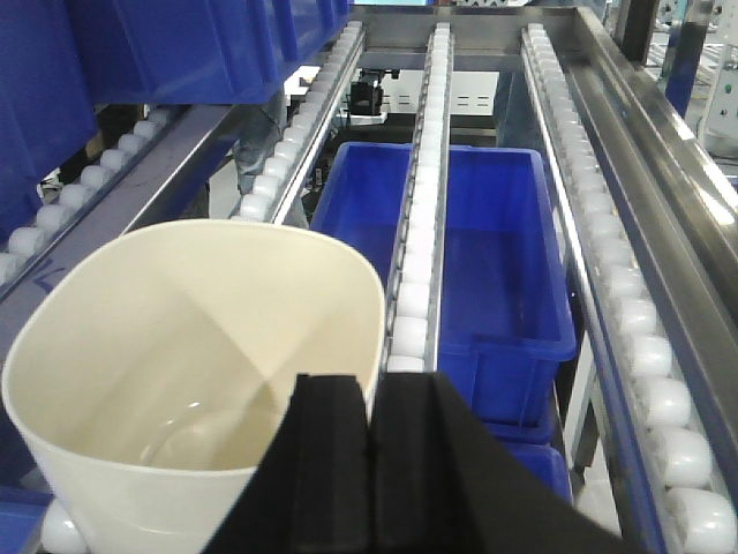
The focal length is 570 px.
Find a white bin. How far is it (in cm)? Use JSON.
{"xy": [172, 346], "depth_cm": 28.9}
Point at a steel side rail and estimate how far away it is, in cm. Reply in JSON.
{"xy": [657, 196], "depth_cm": 49.5}
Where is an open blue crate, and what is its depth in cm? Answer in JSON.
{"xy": [496, 266], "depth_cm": 90.8}
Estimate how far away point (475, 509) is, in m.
0.07
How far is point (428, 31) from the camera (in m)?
0.91
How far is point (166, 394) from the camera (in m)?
0.30
